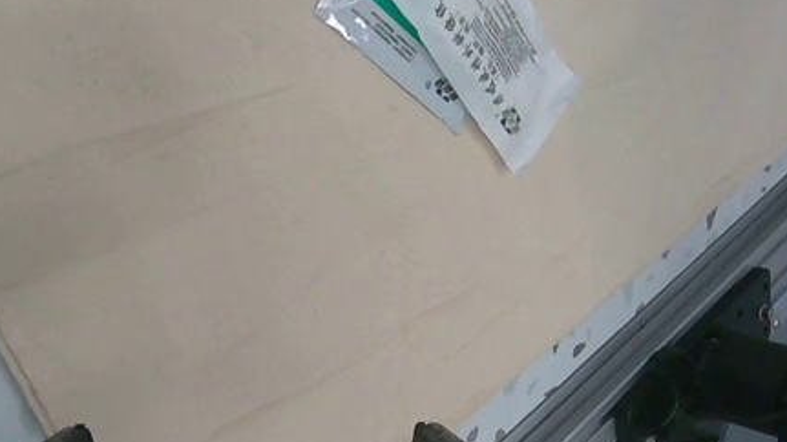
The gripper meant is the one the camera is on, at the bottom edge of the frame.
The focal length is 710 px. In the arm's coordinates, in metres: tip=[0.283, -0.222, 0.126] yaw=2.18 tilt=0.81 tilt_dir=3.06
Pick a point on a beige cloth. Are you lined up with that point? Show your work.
Beige cloth: pixel (234, 258)
Spot straight below the gripper: (76, 318)
Error right in the image ≈ 0.062 m
Error up in the image ≈ 0.015 m
Image right, in the arm's axes = (cos(yaw), sin(yaw)) = (cos(2.18), sin(2.18)) = (-0.572, 0.820)
Image up, in the arm's axes = (-sin(yaw), cos(yaw)) = (-0.820, -0.572)
Move = error right × image right + error up × image up = 0.062 × (-0.572, 0.820) + 0.015 × (-0.820, -0.572) = (-0.048, 0.042) m
Goal = tip + move = (0.283, -0.222) + (-0.048, 0.042) = (0.235, -0.180) m
Length of the move = √((-0.048)² + 0.042²) = 0.064 m
Lined up (within 0.02 m)? 0.064 ≥ 0.02, so no
